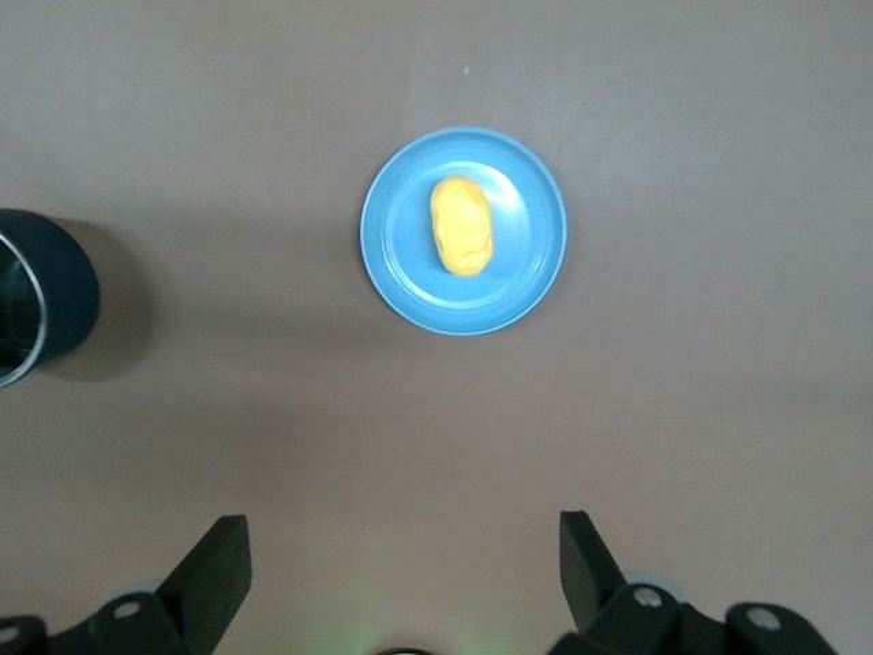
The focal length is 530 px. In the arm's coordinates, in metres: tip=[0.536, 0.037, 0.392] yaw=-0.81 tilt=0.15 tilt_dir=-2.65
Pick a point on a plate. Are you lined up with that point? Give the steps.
Plate: pixel (446, 303)
Spot straight below the gripper: (439, 292)
Gap right in the image: about 0.007 m
Gap up in the image: about -0.011 m
Image right, in the arm's axes = (cos(yaw), sin(yaw)) = (cos(-0.81), sin(-0.81)) = (0.689, -0.724)
Image up, in the arm's axes = (-sin(yaw), cos(yaw)) = (0.724, 0.689)
Move = gap right * image right + gap up * image up = 0.007 * (0.689, -0.724) + (-0.011) * (0.724, 0.689) = (-0.003, -0.013) m
Goal = tip + move = (0.536, 0.037) + (-0.003, -0.013) = (0.533, 0.024) m
Length of the move = sqrt((-0.003)^2 + (-0.013)^2) = 0.013 m
Lined up (within 0.02 m)? 0.013 < 0.02, so yes
